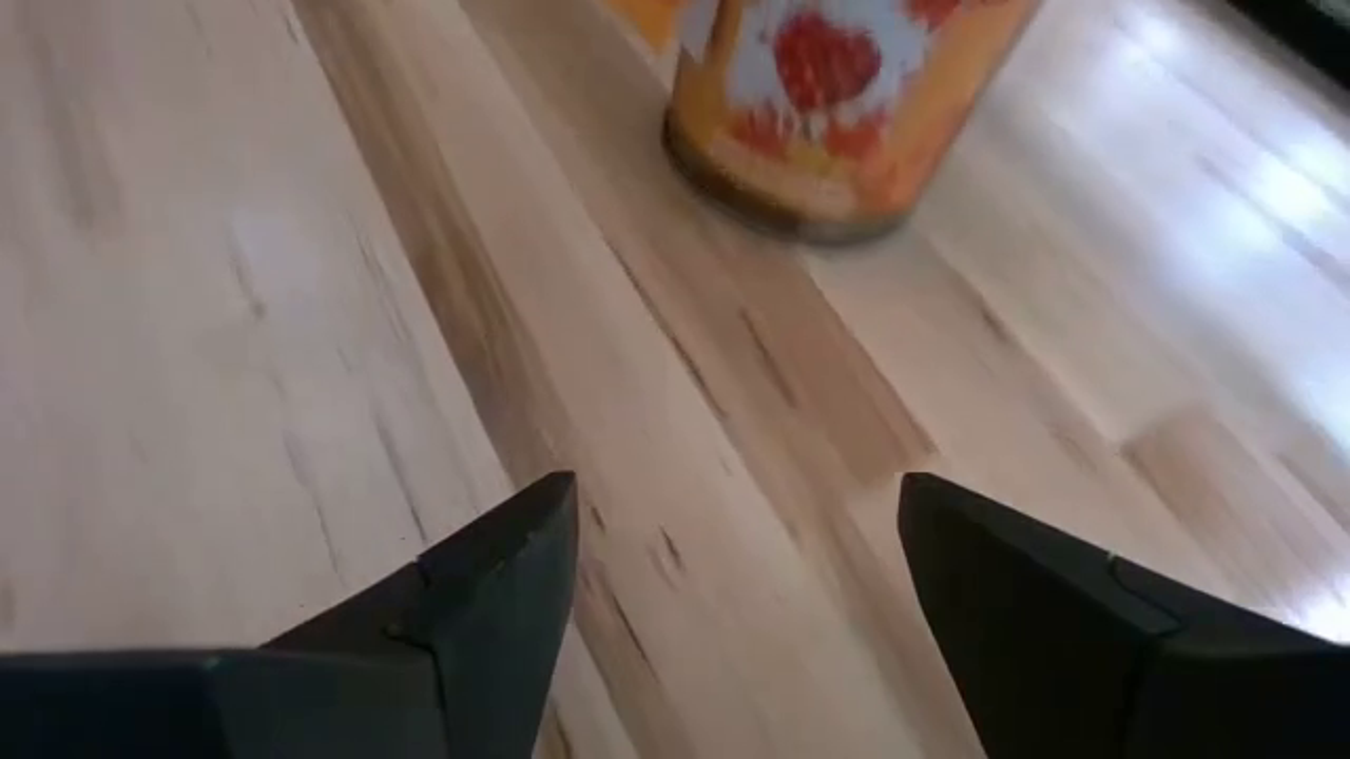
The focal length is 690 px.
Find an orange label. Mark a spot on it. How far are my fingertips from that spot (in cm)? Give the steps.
Where the fingertips would meet: at (755, 498), depth ≈ 10.9 cm
Orange label: at (827, 87), depth ≈ 14.1 cm
Ahead = object depth − fingertip depth = 14.1 − 10.9 = 3.2 cm
Right of the fingertips ≈ 1.8 cm
Down from the fingertips ≈ -7.9 cm
Total distance = √(ahead² + right² + down²) = √(3.2² + 1.8² + (-7.9)²) = 8.7 cm
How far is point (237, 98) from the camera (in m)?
0.162
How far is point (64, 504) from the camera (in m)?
0.108
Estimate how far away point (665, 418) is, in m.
0.141
